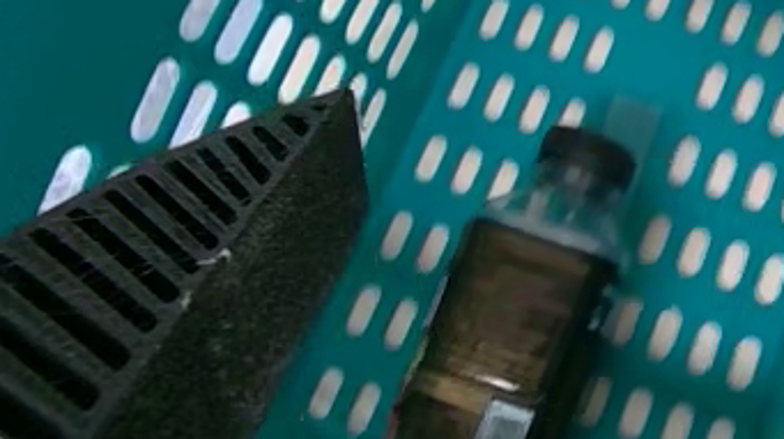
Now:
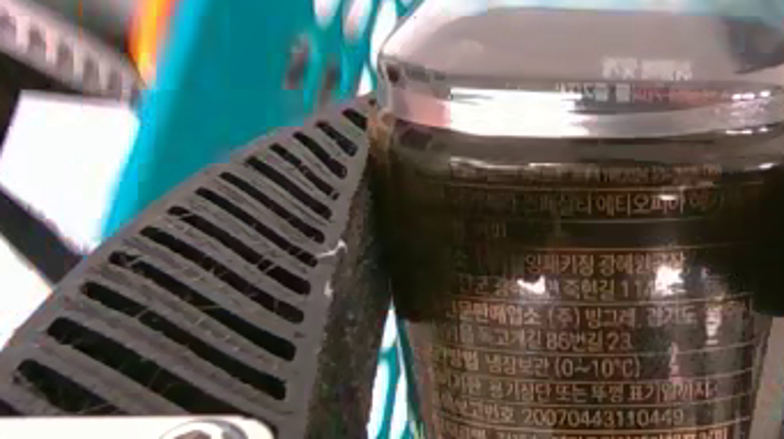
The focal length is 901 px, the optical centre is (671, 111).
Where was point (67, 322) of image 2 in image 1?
on the gripper
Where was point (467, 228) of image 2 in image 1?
moved
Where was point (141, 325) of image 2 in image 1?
on the gripper
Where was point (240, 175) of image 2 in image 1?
on the gripper
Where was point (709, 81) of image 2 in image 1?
moved
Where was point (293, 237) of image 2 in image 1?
on the gripper
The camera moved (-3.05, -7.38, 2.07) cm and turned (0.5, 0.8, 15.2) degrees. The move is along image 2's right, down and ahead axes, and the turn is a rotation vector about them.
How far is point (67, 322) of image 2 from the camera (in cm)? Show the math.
In image 1: it moves with the camera, so can't triangulate
Depth by eye ≈ 8.5 cm
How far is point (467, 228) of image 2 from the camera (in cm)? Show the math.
In image 1: it moved, so can't triangulate
Depth by eye ≈ 9.8 cm
